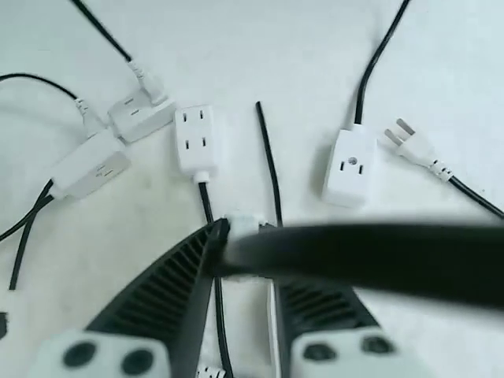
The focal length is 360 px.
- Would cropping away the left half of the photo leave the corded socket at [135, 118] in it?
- No.
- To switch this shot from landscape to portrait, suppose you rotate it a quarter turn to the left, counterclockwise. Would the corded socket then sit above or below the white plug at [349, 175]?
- Below.
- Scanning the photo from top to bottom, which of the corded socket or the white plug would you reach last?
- The white plug.
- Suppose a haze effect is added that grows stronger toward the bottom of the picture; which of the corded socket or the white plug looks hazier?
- The white plug.
